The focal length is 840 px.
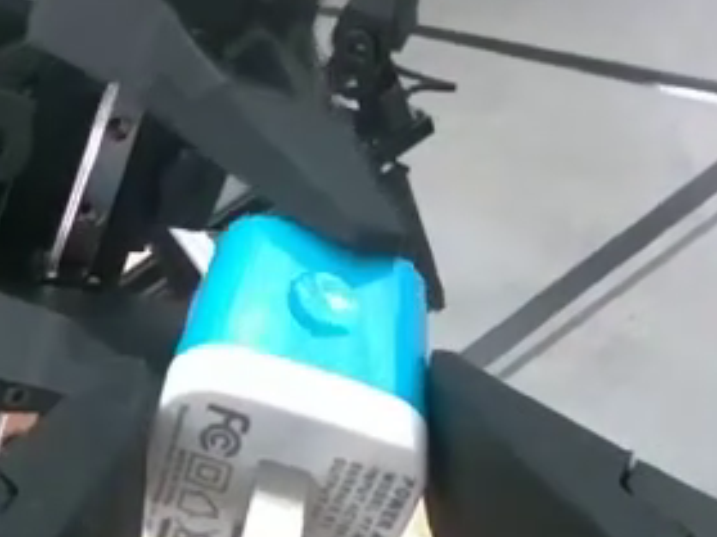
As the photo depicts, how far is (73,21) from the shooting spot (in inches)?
5.43

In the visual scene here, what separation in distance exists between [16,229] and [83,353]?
1.59 inches

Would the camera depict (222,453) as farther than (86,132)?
No

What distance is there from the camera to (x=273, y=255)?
0.383 ft

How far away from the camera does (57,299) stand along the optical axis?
0.529 ft

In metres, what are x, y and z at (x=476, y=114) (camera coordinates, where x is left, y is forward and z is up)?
(-0.343, 2.595, 0.466)

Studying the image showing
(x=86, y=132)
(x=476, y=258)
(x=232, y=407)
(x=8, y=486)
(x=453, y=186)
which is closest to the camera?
(x=8, y=486)

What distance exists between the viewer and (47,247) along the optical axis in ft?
0.582

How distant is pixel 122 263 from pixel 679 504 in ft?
0.446

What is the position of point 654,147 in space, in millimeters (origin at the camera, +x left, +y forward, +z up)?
(-711, 2188, 299)

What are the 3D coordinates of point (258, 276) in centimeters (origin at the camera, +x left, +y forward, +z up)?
(1.4, 11.3, -0.1)

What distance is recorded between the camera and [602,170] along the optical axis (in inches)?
85.78

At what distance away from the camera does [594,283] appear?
1865 millimetres

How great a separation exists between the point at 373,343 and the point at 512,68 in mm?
2758

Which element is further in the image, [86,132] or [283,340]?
[86,132]

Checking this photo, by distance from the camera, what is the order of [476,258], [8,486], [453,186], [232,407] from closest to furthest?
[8,486], [232,407], [476,258], [453,186]

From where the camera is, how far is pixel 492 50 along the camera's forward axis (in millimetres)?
2897

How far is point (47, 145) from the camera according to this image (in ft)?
0.563

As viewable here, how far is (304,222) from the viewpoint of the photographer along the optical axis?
4.82 inches

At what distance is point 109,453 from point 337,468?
3.1 cm

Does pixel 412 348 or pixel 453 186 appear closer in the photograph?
pixel 412 348

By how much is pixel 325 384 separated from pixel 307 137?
46 millimetres

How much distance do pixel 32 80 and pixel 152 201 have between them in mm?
37
